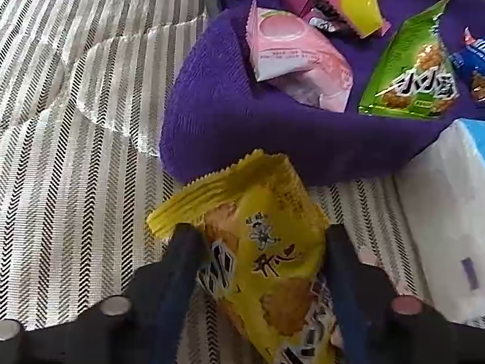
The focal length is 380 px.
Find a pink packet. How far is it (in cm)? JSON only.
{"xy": [297, 62], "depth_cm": 17.6}
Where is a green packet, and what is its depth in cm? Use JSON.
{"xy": [420, 74], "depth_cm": 19.9}
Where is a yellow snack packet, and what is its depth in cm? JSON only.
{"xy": [248, 197], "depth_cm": 11.6}
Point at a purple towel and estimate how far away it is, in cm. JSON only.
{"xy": [217, 105], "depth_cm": 14.2}
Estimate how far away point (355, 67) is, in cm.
23.4
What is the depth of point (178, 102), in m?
0.14
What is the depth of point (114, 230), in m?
0.14
